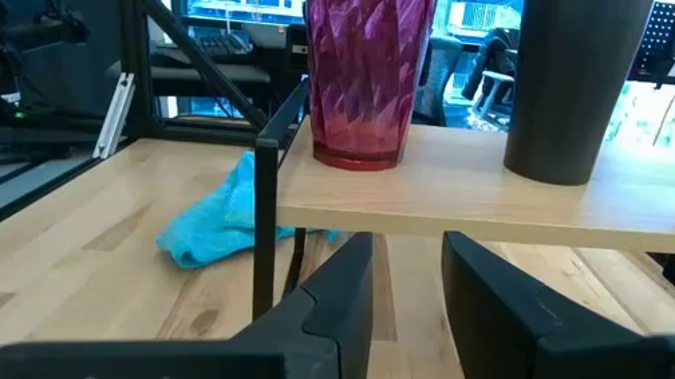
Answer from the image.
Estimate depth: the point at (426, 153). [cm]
Close to 32.2 cm.

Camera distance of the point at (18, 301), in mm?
That's 368 mm.

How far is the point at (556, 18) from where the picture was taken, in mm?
The point at (556, 18) sits about 237 mm away.

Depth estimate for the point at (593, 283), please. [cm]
The depth is 43.4 cm.

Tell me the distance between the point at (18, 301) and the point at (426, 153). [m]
Around 0.345 m, point to point.

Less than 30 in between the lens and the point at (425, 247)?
Yes

